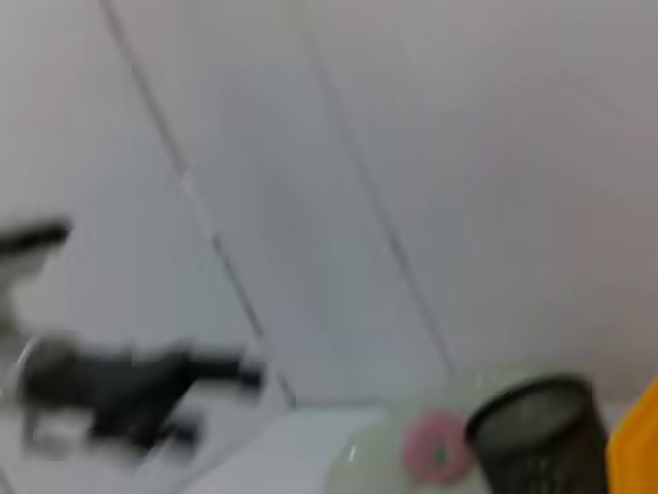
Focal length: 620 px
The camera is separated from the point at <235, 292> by 40in.
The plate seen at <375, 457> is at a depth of 23in.
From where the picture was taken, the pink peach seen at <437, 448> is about 22in away.
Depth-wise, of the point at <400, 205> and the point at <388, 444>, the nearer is the point at <388, 444>.
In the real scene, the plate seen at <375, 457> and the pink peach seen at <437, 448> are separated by 2in, point to point.
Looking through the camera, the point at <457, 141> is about 24in away.
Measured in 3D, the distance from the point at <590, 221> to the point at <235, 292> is 24in.
